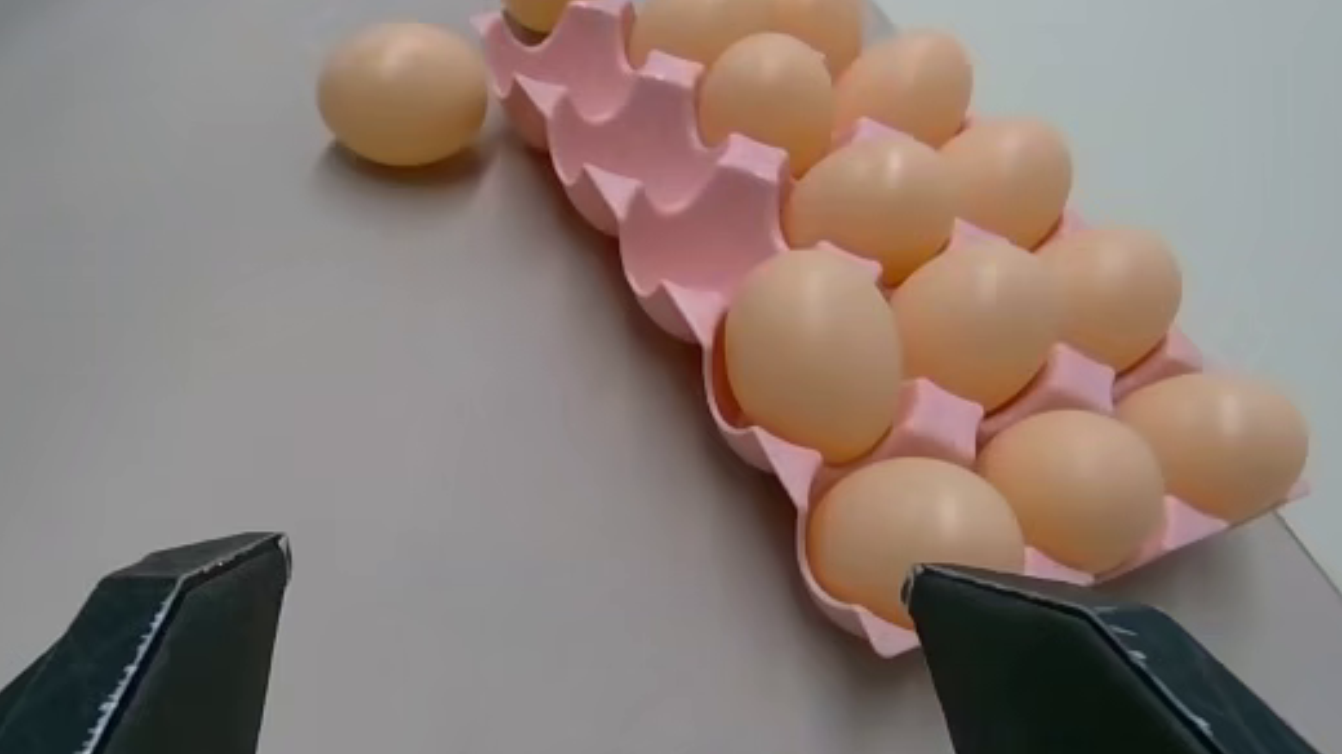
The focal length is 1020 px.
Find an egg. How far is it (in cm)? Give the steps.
Location: (1227, 440)
Endpoints: (1183, 377), (1271, 507)
Apparent span = √((1271 − 1183)² + (507 − 377)²) = 157 px
Actual span ≈ 3.7 cm
Distance = focal length × actual span / apparent span = 1020 × 3.7 / 157 = 24.0 cm
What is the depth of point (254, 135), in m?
0.31
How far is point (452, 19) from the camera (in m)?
0.36
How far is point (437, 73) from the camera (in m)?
0.28
